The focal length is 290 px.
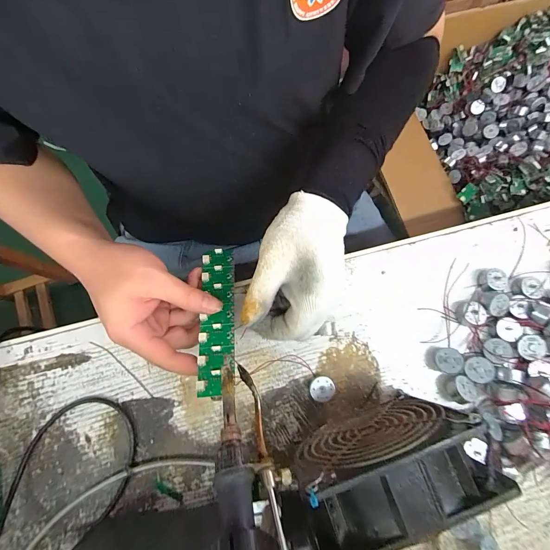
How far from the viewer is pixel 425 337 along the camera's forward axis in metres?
0.303

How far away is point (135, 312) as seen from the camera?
240mm

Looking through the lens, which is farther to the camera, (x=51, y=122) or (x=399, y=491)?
(x=51, y=122)

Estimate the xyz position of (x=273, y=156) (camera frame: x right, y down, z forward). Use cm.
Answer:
(-0.1, -13.9, 34.4)

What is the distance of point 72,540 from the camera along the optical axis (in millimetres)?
265

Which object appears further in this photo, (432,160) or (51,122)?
(432,160)

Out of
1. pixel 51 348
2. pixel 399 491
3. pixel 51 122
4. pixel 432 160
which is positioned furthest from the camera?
pixel 432 160

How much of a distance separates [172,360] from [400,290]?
23.7cm

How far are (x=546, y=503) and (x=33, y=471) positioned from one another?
46.8 centimetres

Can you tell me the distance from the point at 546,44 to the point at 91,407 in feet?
2.672

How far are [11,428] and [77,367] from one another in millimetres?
75

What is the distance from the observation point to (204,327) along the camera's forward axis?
0.867ft

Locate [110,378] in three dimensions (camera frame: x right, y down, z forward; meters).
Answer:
(-0.162, 0.102, 0.296)

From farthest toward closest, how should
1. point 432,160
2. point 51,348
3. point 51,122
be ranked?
point 432,160
point 51,348
point 51,122

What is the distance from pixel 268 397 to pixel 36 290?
0.959m

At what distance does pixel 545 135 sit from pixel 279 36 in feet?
1.584

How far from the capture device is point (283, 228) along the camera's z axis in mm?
238

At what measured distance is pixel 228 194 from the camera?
377 mm

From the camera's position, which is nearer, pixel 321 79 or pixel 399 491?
pixel 399 491

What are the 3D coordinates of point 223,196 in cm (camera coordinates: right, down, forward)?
(-6.5, -10.0, 37.8)

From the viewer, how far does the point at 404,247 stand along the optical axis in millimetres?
325

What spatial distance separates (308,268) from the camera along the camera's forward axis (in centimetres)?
22.7

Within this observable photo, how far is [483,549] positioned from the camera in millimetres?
243
